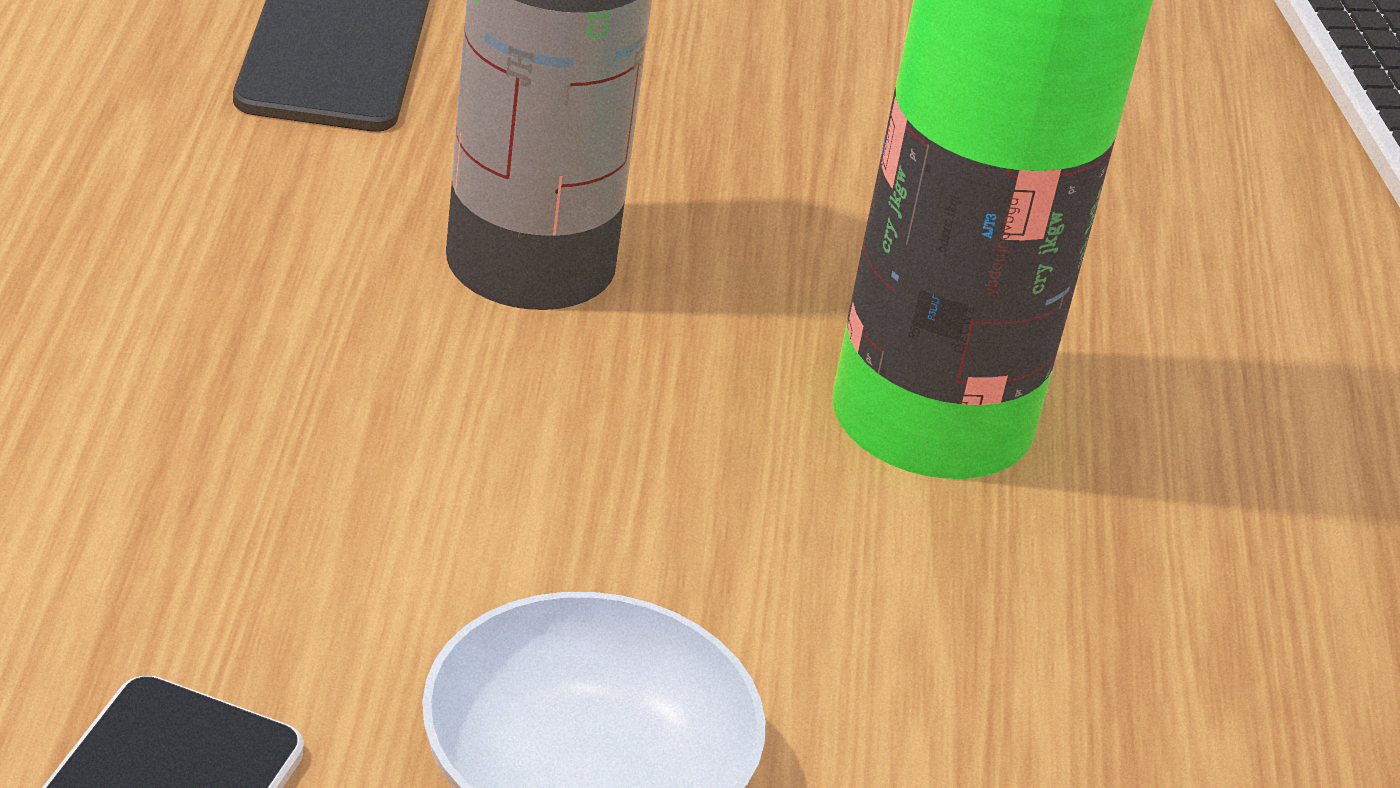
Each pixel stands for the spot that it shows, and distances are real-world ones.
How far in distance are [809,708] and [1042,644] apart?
0.104 metres

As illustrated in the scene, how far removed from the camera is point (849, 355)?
1.091 metres

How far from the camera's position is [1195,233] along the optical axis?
1.255 meters

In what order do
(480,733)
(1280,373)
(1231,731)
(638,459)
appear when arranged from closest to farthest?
1. (480,733)
2. (1231,731)
3. (638,459)
4. (1280,373)

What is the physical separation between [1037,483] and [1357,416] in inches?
6.49

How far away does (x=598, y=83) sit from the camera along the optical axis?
1076 mm

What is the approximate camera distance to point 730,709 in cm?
94.3

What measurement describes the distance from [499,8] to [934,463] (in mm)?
257

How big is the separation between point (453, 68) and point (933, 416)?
347 millimetres

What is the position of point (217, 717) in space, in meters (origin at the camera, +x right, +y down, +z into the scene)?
(-0.169, 0.114, 0.924)

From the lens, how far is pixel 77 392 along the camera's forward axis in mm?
1062

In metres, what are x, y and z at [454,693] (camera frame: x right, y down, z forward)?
(-0.087, 0.106, 0.934)

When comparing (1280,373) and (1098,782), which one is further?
(1280,373)

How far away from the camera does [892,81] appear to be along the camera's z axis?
4.353 ft

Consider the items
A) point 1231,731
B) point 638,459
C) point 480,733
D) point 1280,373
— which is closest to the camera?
point 480,733

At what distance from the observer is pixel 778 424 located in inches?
43.44

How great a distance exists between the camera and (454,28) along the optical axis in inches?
51.67

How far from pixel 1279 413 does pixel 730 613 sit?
0.291m

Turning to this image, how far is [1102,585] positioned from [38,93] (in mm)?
543

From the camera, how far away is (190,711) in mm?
925

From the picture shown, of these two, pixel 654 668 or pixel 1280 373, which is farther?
pixel 1280 373

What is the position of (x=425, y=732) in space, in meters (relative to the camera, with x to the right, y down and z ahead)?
(-0.098, 0.121, 0.943)

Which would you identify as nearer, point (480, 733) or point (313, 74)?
point (480, 733)
